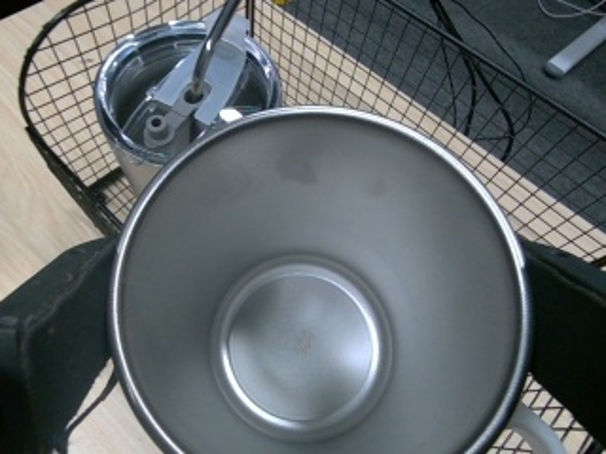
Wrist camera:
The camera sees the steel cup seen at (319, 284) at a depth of 11.5 cm.
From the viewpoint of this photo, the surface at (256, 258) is 11.2 cm away.
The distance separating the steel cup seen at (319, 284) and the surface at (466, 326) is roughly 3.9 cm.
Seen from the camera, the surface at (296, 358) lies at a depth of 10.7 cm.
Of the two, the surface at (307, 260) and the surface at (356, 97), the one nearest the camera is the surface at (307, 260).
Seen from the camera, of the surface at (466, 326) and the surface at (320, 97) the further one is the surface at (320, 97).
